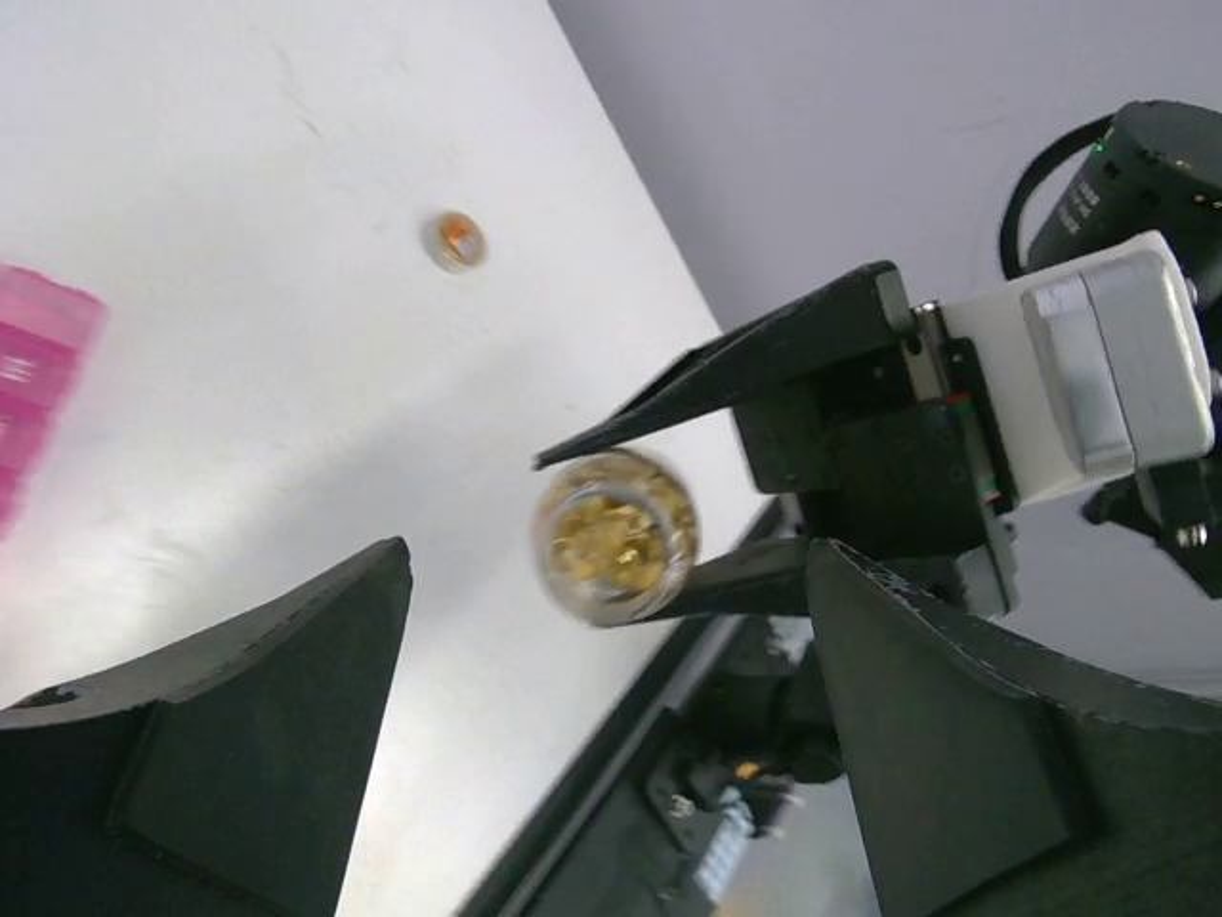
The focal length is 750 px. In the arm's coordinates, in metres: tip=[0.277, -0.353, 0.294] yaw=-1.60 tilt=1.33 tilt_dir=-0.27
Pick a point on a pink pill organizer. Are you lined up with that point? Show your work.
Pink pill organizer: pixel (48, 319)
Going straight down, the gripper lands at: (188, 661)
Gap right in the image: about -0.084 m
Gap up in the image: about 0.133 m
Image right, in the arm's axes = (cos(yaw), sin(yaw)) = (cos(-1.60), sin(-1.60)) = (-0.029, -1.000)
Image up, in the arm's axes = (-sin(yaw), cos(yaw)) = (1.000, -0.029)
Move = gap right * image right + gap up * image up = -0.084 * (-0.029, -1.000) + 0.133 * (1.000, -0.029) = (0.135, 0.080) m
New position = tip + move = (0.277, -0.353) + (0.135, 0.080) = (0.412, -0.273) m
Distance to move = sqrt(0.135^2 + 0.080^2) = 0.157 m
Lined up (within 0.02 m)? 0.157 >= 0.02, so no
